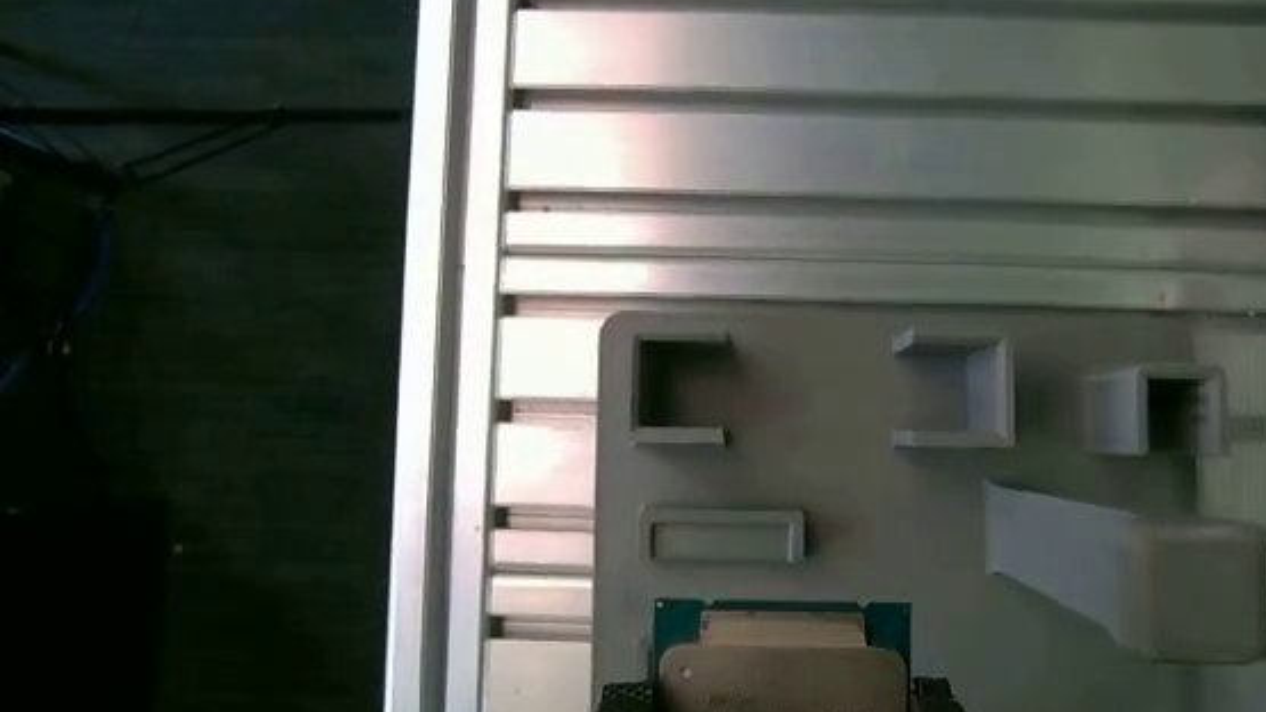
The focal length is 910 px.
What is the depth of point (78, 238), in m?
1.150
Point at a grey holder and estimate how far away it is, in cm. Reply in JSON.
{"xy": [1173, 589], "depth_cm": 18.7}
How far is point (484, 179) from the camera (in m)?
0.345
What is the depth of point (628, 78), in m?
0.347
